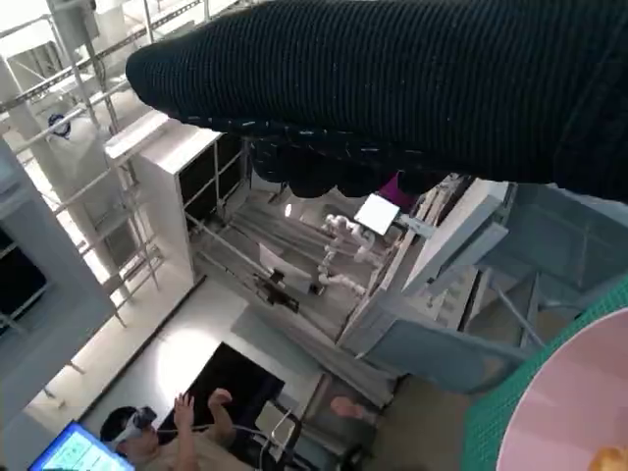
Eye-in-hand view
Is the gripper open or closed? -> It's hard to tell, because only a dark, ribbed finger-like shape is clearly visible and not a full pair of jaws.
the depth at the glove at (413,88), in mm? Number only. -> 65
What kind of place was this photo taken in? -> An indoor lab or workshop
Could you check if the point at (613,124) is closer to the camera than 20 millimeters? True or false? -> False.
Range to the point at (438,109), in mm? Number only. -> 65
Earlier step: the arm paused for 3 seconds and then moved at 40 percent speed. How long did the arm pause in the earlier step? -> The arm paused for 3 seconds.
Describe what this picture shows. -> A tilted view of a lab-like room shows a dark ribbed finger-like shape across the top, white robot arms and metal frames in the middle, a person in a headset with raised hands at the lower left, and a pink round object on green material at the right.
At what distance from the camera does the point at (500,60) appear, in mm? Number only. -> 60
